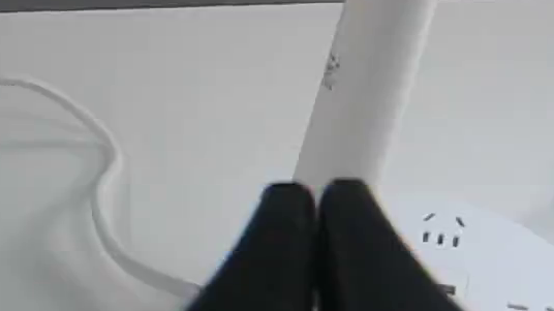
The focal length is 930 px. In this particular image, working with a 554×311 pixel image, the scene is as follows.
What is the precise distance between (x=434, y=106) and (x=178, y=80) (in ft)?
0.55

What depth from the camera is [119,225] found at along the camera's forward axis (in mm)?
477

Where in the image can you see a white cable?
[99,191]

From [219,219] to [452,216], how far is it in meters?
0.12

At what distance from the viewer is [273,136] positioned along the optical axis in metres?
0.54

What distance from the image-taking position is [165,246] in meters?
0.46

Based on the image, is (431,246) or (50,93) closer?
(431,246)

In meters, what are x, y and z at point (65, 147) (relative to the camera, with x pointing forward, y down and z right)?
(0.542, -0.005, -0.121)

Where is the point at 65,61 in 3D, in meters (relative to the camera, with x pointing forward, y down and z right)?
(0.633, -0.064, -0.143)

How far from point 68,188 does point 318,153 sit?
0.689 feet

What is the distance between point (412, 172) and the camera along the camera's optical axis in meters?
0.51

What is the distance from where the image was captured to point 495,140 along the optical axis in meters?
0.53

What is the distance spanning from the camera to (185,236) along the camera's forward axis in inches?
18.41

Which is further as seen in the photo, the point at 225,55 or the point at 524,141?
the point at 225,55

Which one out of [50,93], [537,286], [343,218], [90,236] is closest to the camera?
[343,218]

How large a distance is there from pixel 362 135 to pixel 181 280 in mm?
147

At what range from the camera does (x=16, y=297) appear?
1.434 ft

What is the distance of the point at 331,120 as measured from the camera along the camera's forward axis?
33.0 centimetres
